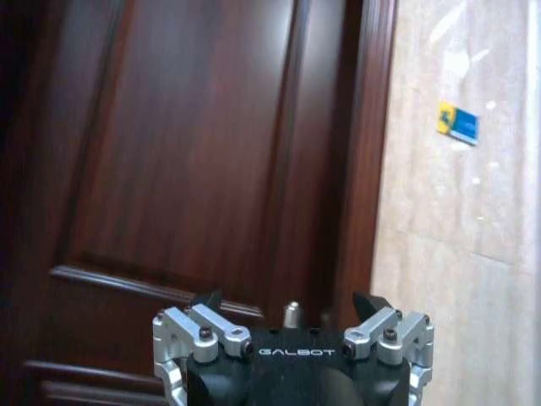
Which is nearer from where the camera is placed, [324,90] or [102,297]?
[102,297]

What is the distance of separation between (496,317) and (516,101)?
43.2cm

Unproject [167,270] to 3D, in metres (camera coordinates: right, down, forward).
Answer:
(-0.222, 0.098, 0.583)

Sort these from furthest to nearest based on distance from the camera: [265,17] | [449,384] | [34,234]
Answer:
[265,17]
[449,384]
[34,234]

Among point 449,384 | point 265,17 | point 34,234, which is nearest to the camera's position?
point 34,234

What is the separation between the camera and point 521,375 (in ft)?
2.098

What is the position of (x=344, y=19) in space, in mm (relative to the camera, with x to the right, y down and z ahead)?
(188, -372, 724)

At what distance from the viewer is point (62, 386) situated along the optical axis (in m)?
0.511

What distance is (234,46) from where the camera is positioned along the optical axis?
0.663m

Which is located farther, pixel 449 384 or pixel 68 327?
pixel 449 384

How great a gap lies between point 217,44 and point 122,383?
58.2 cm

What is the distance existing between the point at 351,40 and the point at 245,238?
0.455m

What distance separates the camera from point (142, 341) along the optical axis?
55.4 cm

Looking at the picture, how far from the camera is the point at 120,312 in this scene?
0.550m

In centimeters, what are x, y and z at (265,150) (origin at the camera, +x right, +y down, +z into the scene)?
(-1.7, -10.3, 66.0)

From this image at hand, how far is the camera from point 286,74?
0.689 m

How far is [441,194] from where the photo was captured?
0.644 meters

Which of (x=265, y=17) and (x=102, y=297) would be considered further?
(x=265, y=17)

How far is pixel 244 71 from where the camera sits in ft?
2.179

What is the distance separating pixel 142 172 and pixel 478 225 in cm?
78.3

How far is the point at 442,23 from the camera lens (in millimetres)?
693

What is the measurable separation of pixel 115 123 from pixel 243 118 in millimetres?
275

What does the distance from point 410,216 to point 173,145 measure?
1.774 feet
